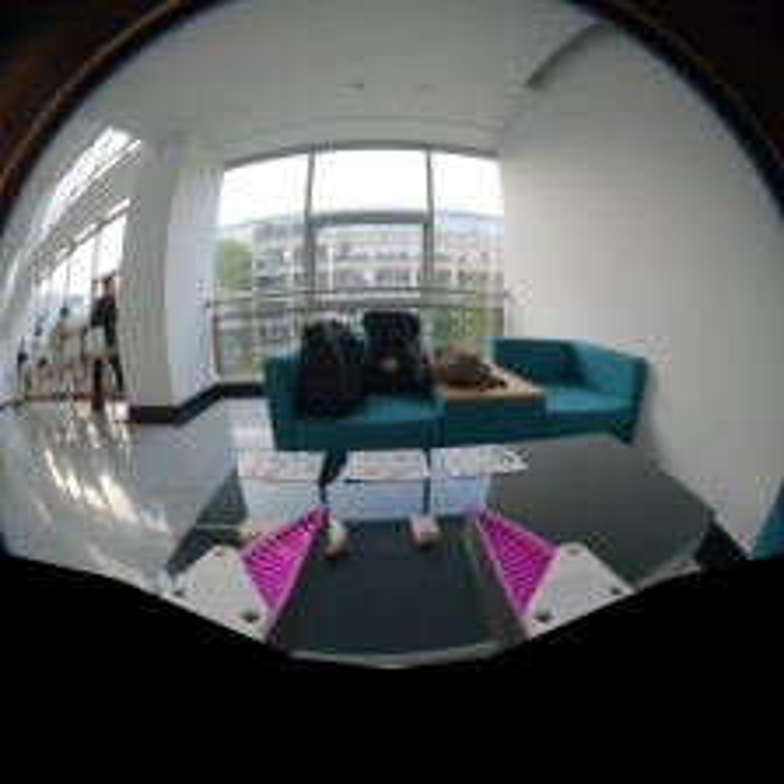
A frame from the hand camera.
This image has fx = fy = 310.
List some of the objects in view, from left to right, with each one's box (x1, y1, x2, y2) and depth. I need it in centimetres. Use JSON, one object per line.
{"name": "pink object", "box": [238, 514, 290, 542], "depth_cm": 47.0}
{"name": "printed paper sheet", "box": [238, 452, 326, 483], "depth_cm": 75.6}
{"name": "teal sofa", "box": [262, 340, 644, 452], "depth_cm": 151.2}
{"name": "teal armchair", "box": [262, 343, 444, 452], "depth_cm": 116.2}
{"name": "black backpack", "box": [298, 318, 368, 416], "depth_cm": 115.3}
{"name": "pink object", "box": [326, 518, 346, 556], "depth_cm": 47.4}
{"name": "printed paper sheet", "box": [343, 452, 430, 480], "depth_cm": 78.4}
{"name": "black backpack", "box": [364, 312, 420, 392], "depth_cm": 155.7}
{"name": "pink object", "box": [410, 514, 441, 546], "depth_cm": 49.2}
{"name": "brown bag", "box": [427, 346, 508, 388], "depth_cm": 126.8}
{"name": "printed paper sheet", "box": [444, 444, 528, 480], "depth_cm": 78.3}
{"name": "teal armchair", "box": [490, 336, 648, 444], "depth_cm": 157.1}

